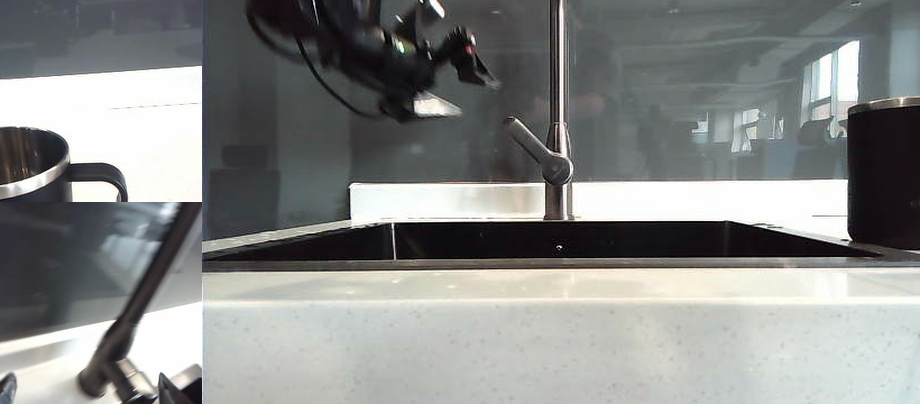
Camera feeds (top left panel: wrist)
Quick sanity check: the spot at pixel (93, 23) more than 0.3 metres out from the camera? Reply YES or NO. Answer: YES
Is the spot at pixel (163, 39) out past 0.25 metres from the camera? Reply YES or NO. Answer: YES
Estimate the distance between the camera and the spot at pixel (49, 57). Round it. Tell me briefly. Answer: 0.61 metres, roughly.
distance from camera to the spot at pixel (197, 78)? Round it. Tell me briefly. Answer: About 0.63 metres from the camera.
Farther one, the spot at pixel (36, 149) or the spot at pixel (167, 56)? Tell me briefly. Answer: The spot at pixel (167, 56) is the more distant one.
Measure the spot at pixel (93, 23) to the spot at pixel (49, 57), straight line. Round it. Tell me briefly. Answer: About 0.09 metres, straight-line.
What depth would a depth sensor at the camera report for the spot at pixel (94, 88)? Round it. Tell me briefly. Answer: I'd say 0.61 metres.
Please determine how far apart the spot at pixel (163, 39) and the spot at pixel (197, 78) are. Round it. Tell me briefly. Answer: About 0.08 metres.
